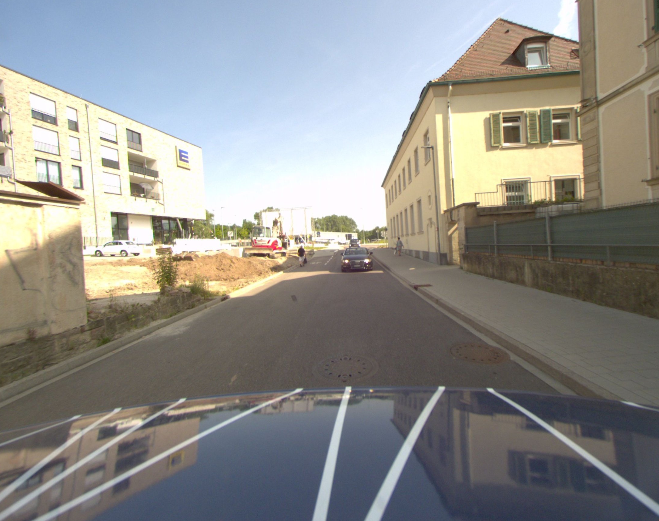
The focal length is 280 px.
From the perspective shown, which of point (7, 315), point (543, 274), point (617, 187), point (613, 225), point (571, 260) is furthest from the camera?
point (617, 187)

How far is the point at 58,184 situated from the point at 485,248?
39376 millimetres

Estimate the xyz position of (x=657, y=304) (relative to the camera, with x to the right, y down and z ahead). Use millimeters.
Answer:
(4891, 665, 3793)

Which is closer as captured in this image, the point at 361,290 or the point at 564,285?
the point at 564,285

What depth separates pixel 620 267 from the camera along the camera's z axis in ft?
14.7

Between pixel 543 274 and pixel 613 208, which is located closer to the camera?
pixel 543 274

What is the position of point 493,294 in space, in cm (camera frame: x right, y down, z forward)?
(432, 89, 699)

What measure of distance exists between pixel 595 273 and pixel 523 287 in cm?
241

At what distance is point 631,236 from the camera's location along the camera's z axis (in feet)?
14.1

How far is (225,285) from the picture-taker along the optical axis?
12.6m

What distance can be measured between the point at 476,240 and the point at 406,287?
334 cm

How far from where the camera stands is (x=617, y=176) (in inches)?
295

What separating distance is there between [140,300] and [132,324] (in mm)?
2325

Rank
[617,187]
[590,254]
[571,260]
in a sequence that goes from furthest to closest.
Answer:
1. [617,187]
2. [571,260]
3. [590,254]

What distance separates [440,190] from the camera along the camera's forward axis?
44.7 feet

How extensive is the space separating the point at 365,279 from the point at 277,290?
4.04 metres

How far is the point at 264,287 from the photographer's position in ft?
42.4

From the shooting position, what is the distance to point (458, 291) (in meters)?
7.85

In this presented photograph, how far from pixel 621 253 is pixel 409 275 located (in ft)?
27.6

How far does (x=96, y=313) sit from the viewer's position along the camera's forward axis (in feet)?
20.5

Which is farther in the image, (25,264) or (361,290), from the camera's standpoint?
(361,290)

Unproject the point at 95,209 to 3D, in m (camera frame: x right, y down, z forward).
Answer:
(-25.89, -5.74, 32.65)

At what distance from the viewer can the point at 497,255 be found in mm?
8614
